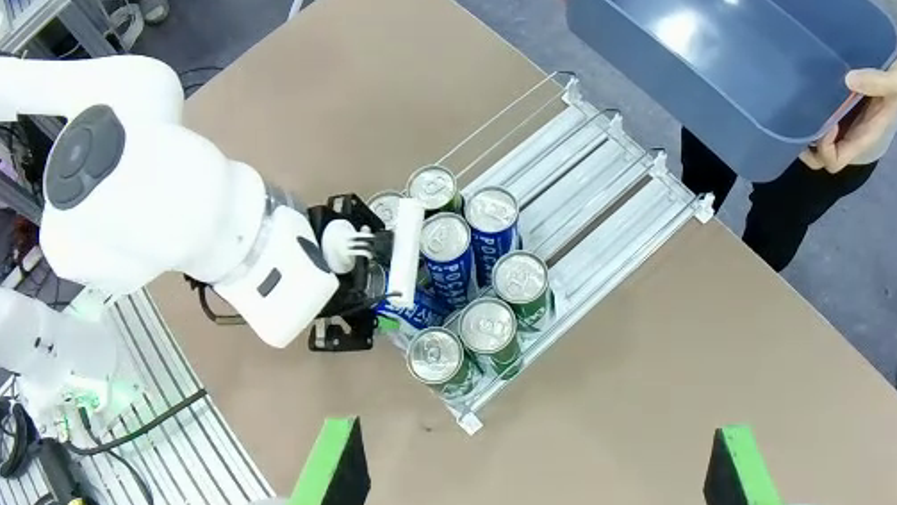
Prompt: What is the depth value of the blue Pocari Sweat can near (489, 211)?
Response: 598 millimeters

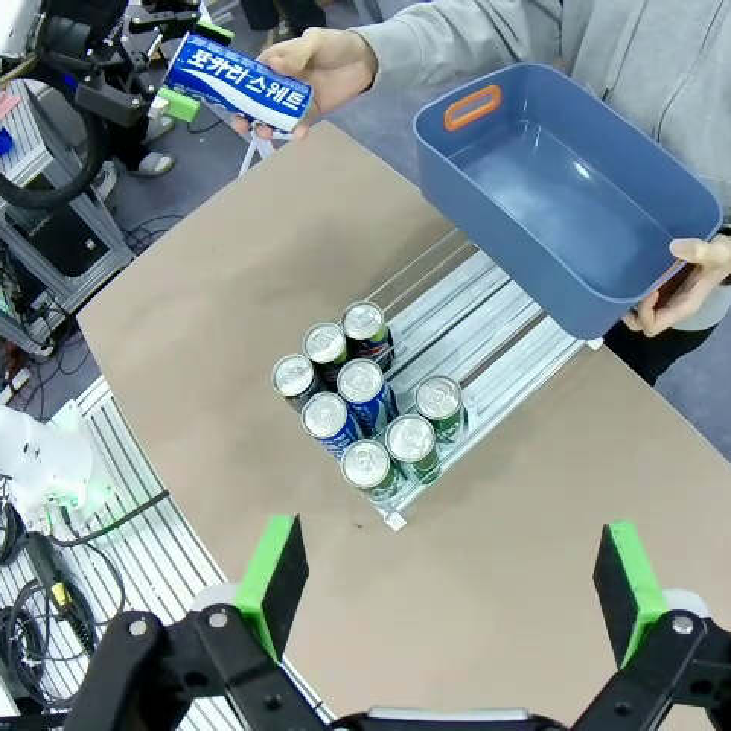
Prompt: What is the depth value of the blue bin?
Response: 577 millimeters

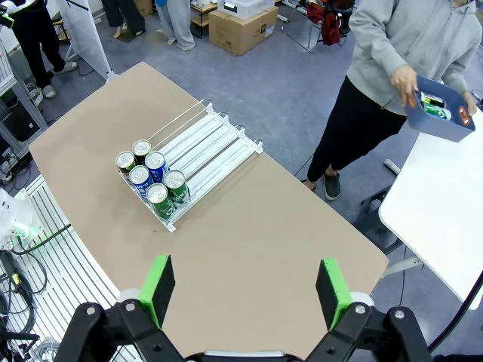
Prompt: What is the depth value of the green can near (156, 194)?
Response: 617 millimeters

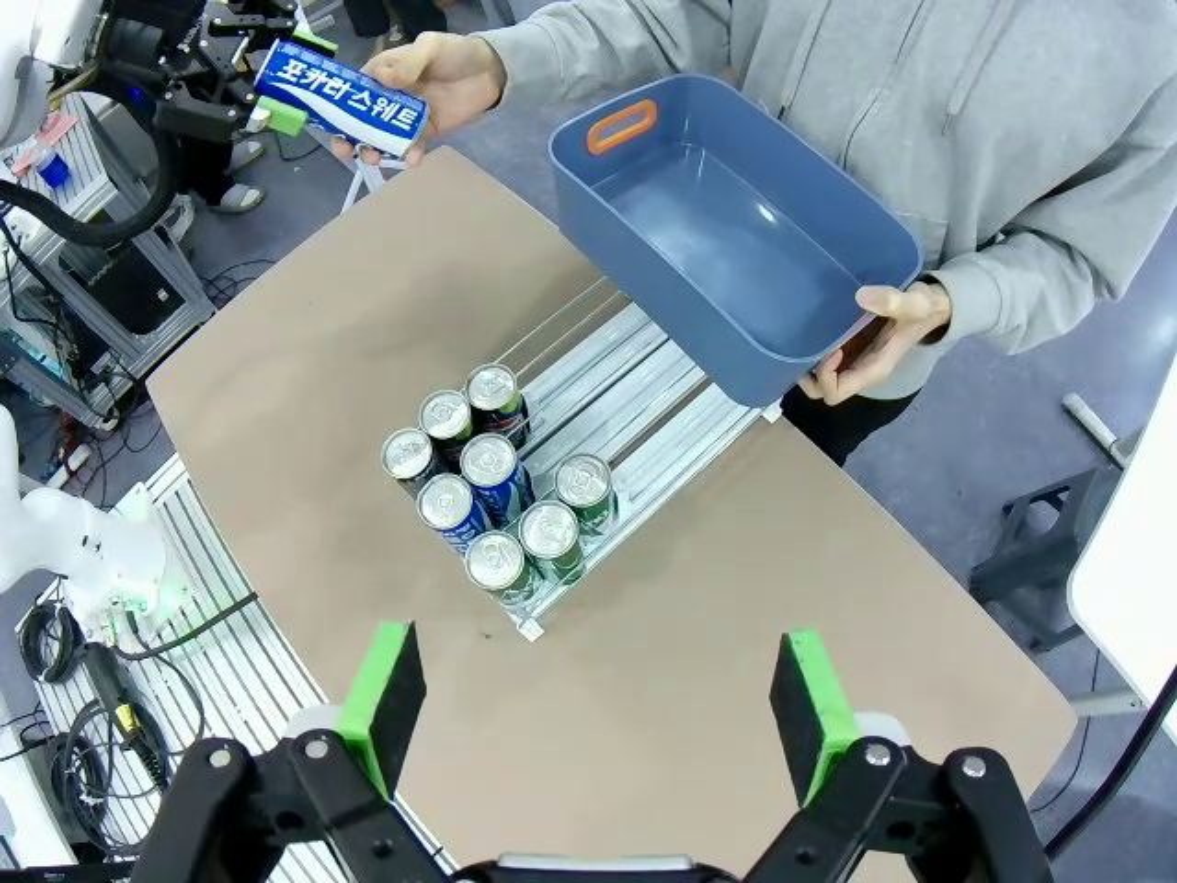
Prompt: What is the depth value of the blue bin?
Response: 575 millimeters

